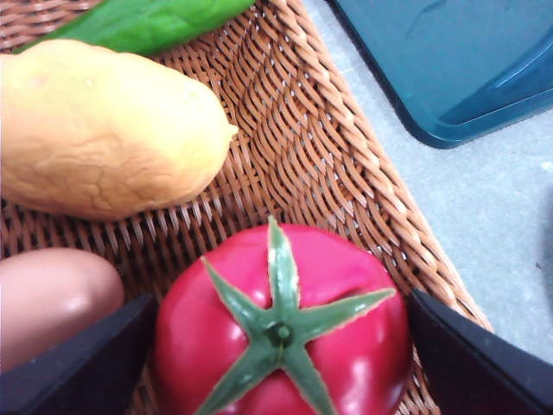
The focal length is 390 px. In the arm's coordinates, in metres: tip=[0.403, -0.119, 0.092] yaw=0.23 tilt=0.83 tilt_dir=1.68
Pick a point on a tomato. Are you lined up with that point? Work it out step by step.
Tomato: at (284, 328)
Where the gripper would land if lowered straight down: (286, 302)
Error right in the image ~ -0.003 m
Error up in the image ~ -0.011 m
Image right, in the arm's axes = (cos(yaw), sin(yaw)) = (cos(0.23), sin(0.23)) = (0.974, 0.228)
Image up, in the arm's axes = (-sin(yaw), cos(yaw)) = (-0.228, 0.974)
Move = error right * image right + error up * image up = -0.003 * (0.974, 0.228) + (-0.011) * (-0.228, 0.974) = (0.000, -0.011) m
New position = tip + move = (0.403, -0.119) + (0.000, -0.011) = (0.403, -0.130) m
Length of the move = sqrt(0.000**2 + (-0.011)**2) = 0.011 m
Lined up (within 0.02 m)? 0.011 < 0.02, so yes
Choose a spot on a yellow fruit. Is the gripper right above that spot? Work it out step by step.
Yellow fruit: at (104, 130)
Where the gripper would land if lowered straight down: (286, 302)
Error right in the image ~ -0.061 m
Error up in the image ~ 0.053 m
Image right, in the arm's axes = (cos(yaw), sin(yaw)) = (cos(0.23), sin(0.23)) = (0.974, 0.228)
Image up, in the arm's axes = (-sin(yaw), cos(yaw)) = (-0.228, 0.974)
Move = error right * image right + error up * image up = -0.061 * (0.974, 0.228) + 0.053 * (-0.228, 0.974) = (-0.071, 0.038) m
New position = tip + move = (0.403, -0.119) + (-0.071, 0.038) = (0.332, -0.081) m
Length of the move = sqrt((-0.071)**2 + 0.038**2) = 0.081 m
Lined up (within 0.02 m)? 0.081 >= 0.02, so no
